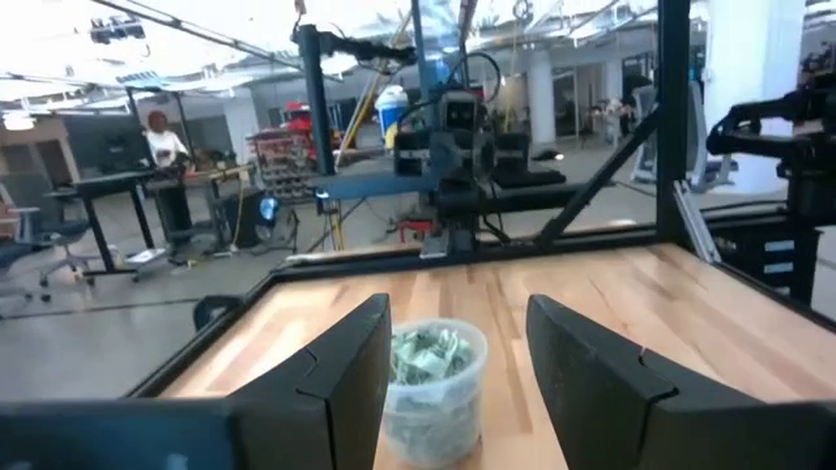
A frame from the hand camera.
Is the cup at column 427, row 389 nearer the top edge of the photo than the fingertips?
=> No.
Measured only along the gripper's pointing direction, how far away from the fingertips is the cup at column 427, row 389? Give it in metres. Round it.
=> About 0.12m, forward only.
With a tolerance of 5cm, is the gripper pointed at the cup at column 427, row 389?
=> no
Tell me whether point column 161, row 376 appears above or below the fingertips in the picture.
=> Point column 161, row 376 appears below the fingertips in the picture.
